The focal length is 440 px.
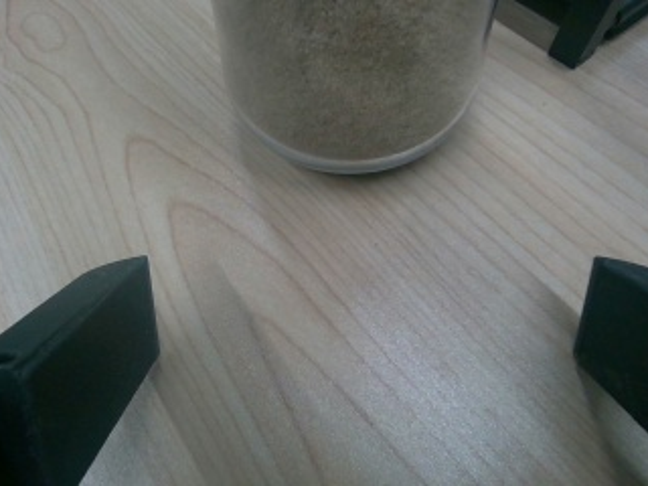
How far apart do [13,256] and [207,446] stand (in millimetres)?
86

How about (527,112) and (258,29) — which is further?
(527,112)

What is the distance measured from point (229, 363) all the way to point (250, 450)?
0.022m

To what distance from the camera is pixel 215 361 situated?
117mm

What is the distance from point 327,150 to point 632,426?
0.105m

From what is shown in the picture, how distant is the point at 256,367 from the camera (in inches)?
4.57

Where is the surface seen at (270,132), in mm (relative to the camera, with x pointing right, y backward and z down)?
(-16, -131, -33)

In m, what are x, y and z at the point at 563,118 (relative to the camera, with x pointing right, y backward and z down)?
(0.083, -0.151, -0.043)

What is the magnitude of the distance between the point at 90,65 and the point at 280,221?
109 mm

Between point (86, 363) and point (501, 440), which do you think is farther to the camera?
point (501, 440)

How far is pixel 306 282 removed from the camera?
12.7 cm

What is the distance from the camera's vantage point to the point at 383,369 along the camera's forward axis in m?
0.114

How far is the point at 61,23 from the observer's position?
0.188 meters

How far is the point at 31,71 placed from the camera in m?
0.174

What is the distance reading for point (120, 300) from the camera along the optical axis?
81mm

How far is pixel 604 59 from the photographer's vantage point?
163mm

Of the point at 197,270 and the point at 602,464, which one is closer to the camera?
the point at 602,464
